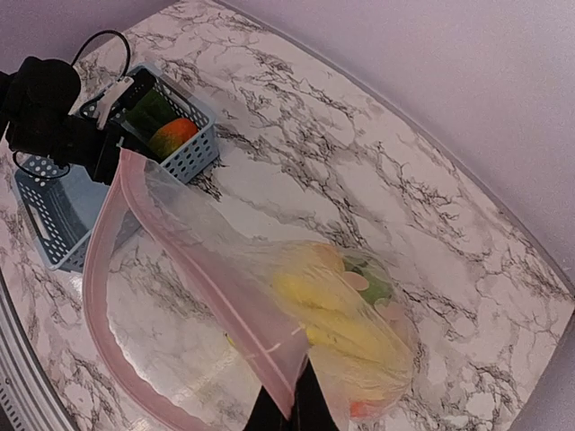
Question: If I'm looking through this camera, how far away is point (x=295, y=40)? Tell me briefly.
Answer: Point (x=295, y=40) sits 581 millimeters from the camera.

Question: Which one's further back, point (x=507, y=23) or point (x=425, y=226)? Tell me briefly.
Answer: When point (x=507, y=23) and point (x=425, y=226) are compared by camera distance, the farther is point (x=425, y=226).

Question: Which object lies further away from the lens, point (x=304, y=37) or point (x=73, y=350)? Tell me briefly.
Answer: Of point (x=304, y=37) and point (x=73, y=350), the camera is farther from point (x=304, y=37).

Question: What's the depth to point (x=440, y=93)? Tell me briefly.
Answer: The camera is separated from point (x=440, y=93) by 420 millimeters.

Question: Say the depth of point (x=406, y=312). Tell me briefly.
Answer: Point (x=406, y=312) sits 368 millimeters from the camera.

